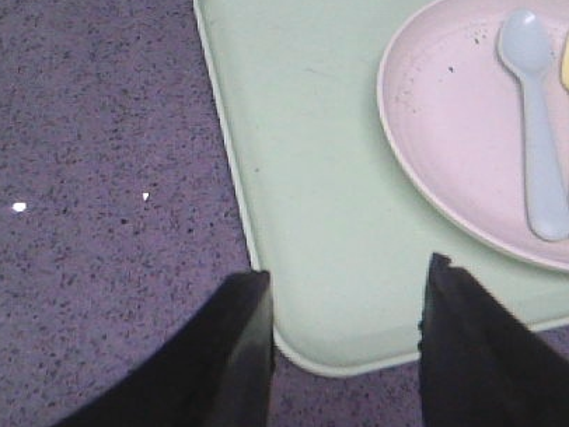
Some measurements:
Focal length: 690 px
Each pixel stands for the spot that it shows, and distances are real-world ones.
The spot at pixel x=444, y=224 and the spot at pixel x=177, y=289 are 13.7 cm apart.
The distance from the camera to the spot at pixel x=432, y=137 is 37.4 cm.
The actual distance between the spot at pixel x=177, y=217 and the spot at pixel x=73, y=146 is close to 6.8 cm.
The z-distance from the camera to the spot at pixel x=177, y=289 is 32.7 cm.
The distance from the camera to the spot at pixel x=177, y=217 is 34.6 cm.
